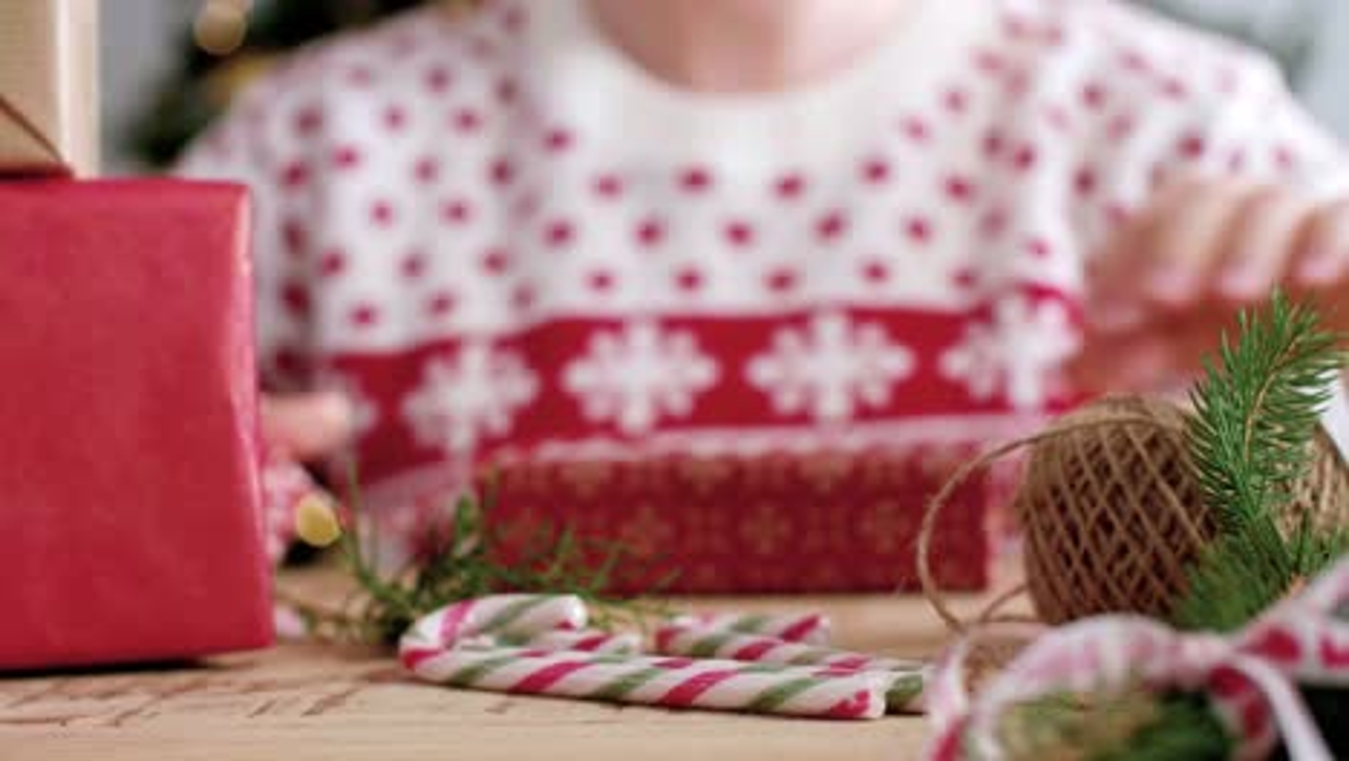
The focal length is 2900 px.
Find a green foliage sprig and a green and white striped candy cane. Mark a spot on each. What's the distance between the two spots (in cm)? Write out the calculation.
Green foliage sprig: at (474, 575), depth ≈ 102.8 cm
Green and white striped candy cane: at (655, 681), depth ≈ 85.7 cm
Gap in the image plane ≈ 6.8 cm
Depth gap = 102.8 - 85.7 = 17.1 cm
Total distance = sqrt(gap in the image plane^2 + depth gap^2) = sqrt(6.8^2 + 17.1^2) = 18.4 cm
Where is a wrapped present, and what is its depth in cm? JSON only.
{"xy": [759, 517], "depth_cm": 116.4}
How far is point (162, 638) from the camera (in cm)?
94.8
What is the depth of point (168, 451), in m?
0.94
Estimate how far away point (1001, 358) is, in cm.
153.8
